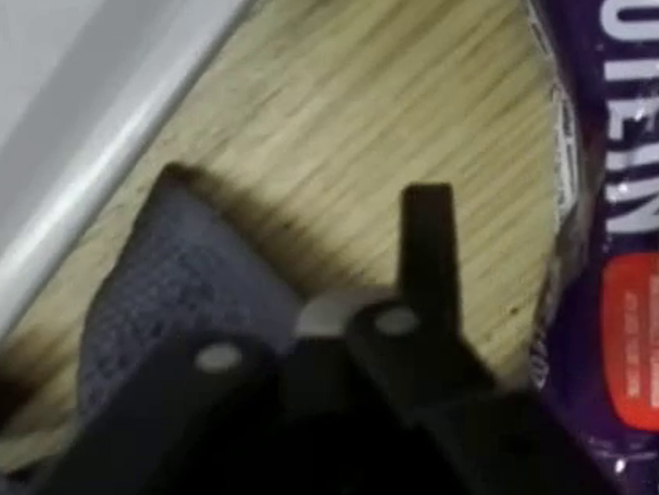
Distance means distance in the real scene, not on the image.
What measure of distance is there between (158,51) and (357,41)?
0.036 meters

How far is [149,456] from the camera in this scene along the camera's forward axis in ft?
0.345

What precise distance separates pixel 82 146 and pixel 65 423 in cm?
6.7

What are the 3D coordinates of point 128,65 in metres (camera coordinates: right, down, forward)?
(-0.033, -0.030, 0.191)

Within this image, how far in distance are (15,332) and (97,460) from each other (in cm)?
13.3

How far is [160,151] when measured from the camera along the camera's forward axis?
0.215m

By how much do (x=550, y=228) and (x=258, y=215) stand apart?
0.055m

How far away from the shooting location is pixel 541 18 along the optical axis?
0.181 m

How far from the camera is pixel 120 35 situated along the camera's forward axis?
195mm

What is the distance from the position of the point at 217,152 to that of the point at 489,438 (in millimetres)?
127

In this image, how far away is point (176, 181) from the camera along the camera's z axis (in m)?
0.214

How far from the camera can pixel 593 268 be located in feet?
0.607

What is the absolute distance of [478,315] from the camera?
223 mm

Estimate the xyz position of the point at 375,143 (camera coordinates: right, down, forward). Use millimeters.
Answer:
(9, -19, 210)

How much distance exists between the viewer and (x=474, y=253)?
0.218 metres

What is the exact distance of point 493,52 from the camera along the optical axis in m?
0.201

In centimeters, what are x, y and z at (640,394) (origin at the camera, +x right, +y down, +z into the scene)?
(5.2, 2.4, 19.2)
